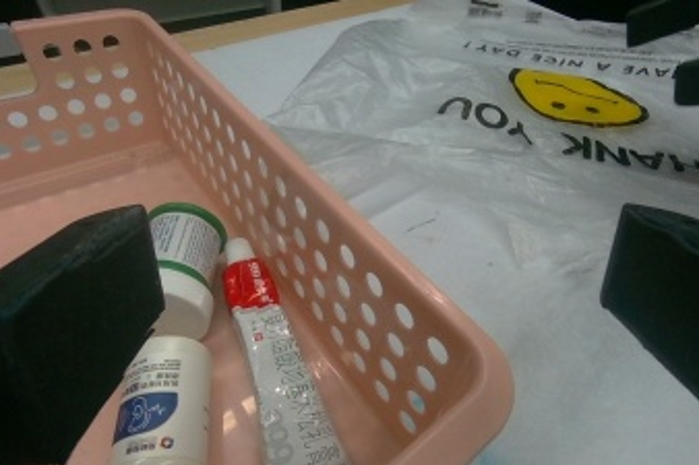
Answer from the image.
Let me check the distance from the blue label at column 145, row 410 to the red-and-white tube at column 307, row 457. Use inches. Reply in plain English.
Straight line: 2.3 inches.
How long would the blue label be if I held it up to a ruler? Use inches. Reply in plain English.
Somewhere around 0.8 inches.
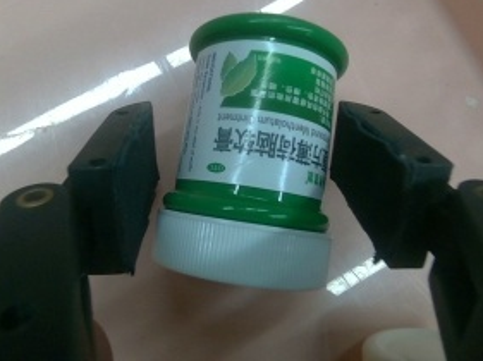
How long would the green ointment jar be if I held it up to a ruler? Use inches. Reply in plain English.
Somewhere around 2.1 inches.
